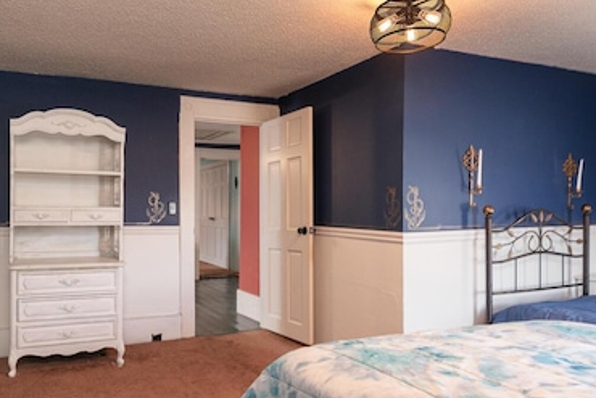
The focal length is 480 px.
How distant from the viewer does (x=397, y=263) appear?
11.2ft

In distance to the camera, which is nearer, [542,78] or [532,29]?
[532,29]

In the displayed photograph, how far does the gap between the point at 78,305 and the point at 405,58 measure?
9.28 feet

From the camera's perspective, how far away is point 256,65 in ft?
12.2

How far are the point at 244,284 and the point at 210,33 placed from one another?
321 cm

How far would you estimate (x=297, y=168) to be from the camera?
13.7 ft

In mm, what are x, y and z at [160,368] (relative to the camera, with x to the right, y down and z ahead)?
(-999, 1226, 3336)

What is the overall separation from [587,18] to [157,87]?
9.97ft

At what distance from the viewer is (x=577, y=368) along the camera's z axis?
145 cm

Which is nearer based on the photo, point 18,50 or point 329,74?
point 18,50

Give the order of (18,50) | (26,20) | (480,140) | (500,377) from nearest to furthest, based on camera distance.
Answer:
(500,377) < (26,20) < (18,50) < (480,140)

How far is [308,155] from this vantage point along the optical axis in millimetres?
4061

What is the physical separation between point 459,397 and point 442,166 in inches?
101

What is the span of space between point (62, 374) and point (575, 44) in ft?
13.6

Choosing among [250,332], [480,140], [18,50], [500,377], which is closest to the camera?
[500,377]

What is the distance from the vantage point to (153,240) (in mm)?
4096

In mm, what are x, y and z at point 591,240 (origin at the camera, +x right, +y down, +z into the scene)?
(2358, 360, 4458)

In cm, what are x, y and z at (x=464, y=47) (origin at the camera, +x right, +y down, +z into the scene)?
(109, -102, 360)

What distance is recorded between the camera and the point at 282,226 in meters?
4.40

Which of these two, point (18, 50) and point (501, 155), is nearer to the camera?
point (18, 50)

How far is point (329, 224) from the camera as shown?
4115 millimetres

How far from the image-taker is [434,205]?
353 centimetres

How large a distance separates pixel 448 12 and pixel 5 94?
3175 millimetres
